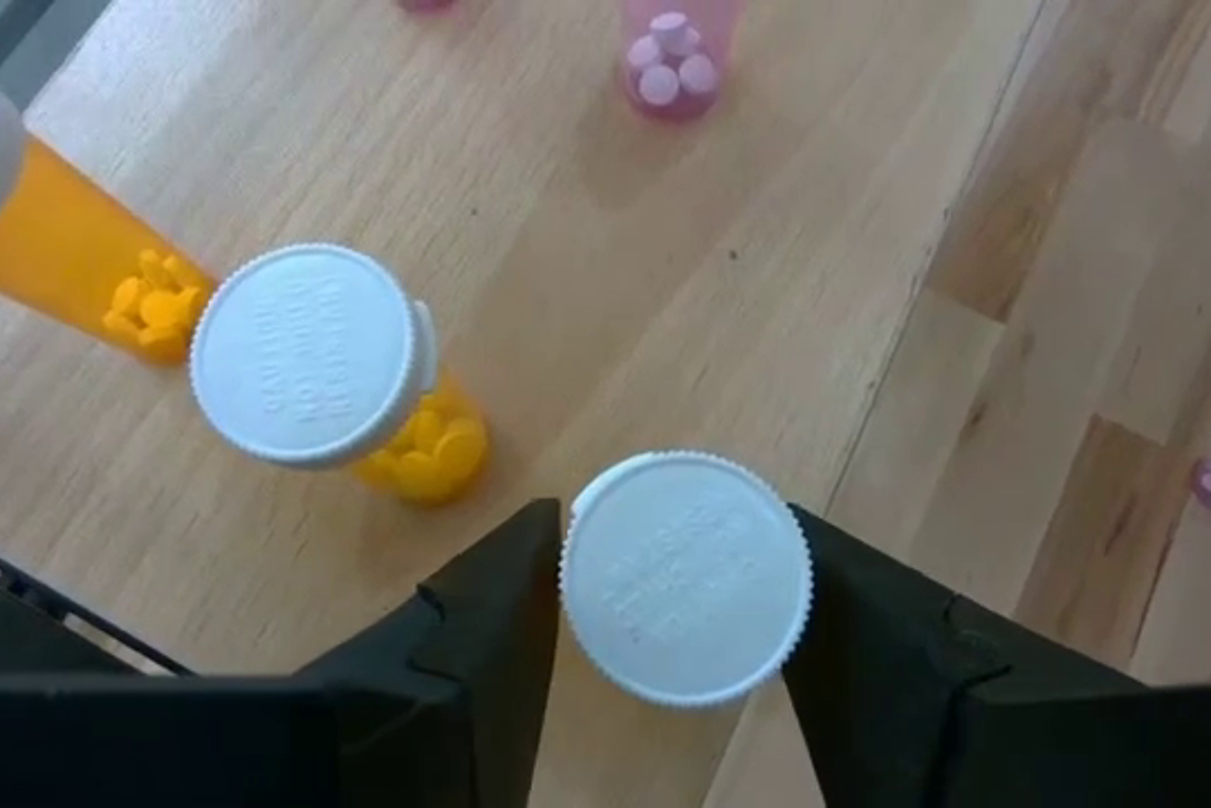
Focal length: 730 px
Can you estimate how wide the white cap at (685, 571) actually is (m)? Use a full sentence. The white cap at (685, 571) is roughly 0.026 m across.
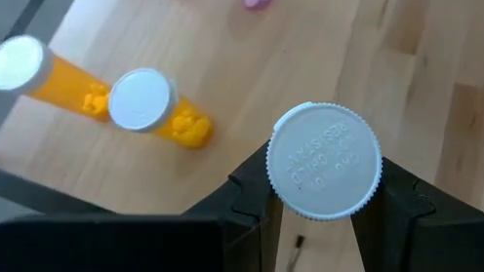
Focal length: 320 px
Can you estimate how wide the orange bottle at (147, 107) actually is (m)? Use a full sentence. The orange bottle at (147, 107) is roughly 0.021 m across.
